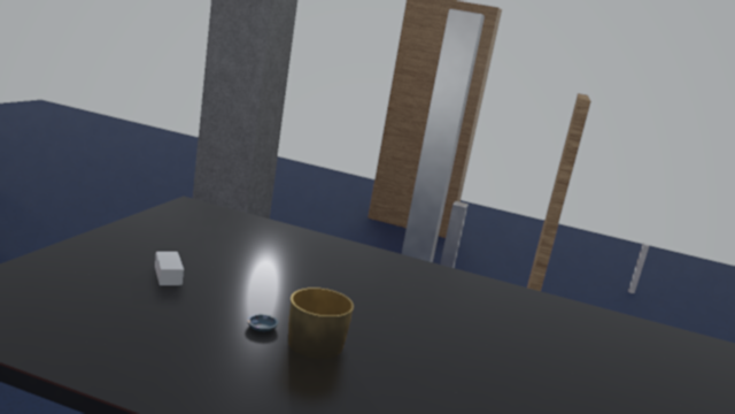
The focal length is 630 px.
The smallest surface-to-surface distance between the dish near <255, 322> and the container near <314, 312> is 25 millimetres.
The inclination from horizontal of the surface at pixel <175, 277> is 90°.
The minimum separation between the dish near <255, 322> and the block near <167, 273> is 169 millimetres.
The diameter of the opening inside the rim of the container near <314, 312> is 95 millimetres.
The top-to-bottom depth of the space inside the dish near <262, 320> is 8 millimetres.
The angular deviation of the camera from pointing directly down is 74°.
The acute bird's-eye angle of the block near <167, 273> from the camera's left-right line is 67°.
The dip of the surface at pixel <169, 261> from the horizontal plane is 0°.
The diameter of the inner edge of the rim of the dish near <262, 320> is 43 millimetres.
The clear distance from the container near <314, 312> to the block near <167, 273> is 240 millimetres.
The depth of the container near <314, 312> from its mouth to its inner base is 73 millimetres.
